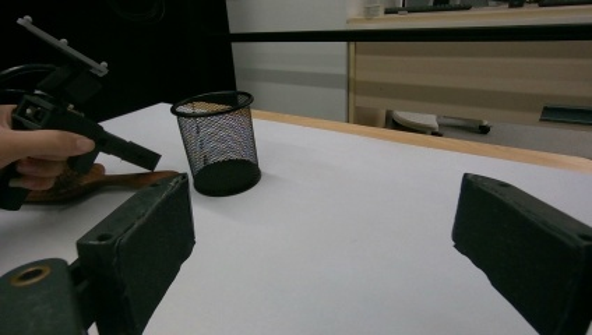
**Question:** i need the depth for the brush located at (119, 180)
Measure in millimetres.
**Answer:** 372 mm or so.

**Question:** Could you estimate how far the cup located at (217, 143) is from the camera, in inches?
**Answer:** Maybe 12.4 in.

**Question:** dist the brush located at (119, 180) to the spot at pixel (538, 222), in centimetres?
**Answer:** ~40.8 cm

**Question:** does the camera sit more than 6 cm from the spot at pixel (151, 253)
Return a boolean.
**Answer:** True

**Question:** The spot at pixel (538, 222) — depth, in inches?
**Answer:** Close to 2.6 in.

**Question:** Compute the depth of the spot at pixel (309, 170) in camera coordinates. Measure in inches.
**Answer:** It's about 15.1 in away.

